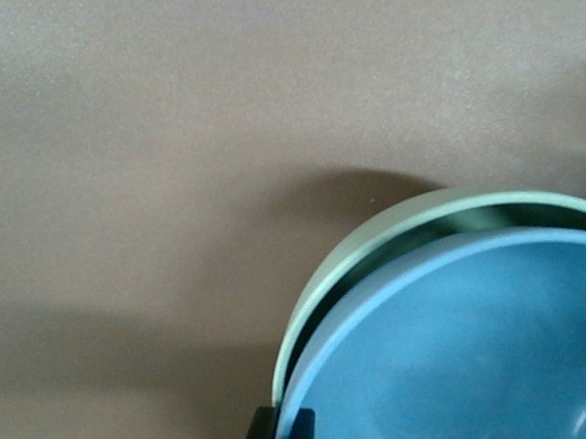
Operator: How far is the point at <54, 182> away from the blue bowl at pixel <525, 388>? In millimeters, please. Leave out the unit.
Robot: 180
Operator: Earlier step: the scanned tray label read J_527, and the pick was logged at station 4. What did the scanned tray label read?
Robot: J_527
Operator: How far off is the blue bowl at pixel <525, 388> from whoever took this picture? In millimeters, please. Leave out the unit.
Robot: 174
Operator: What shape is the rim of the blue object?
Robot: Round
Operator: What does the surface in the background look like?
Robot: Plain, brownish-beige surface
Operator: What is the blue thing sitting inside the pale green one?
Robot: A bowl
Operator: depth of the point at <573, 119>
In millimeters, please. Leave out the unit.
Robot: 201
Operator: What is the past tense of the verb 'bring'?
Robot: Brought
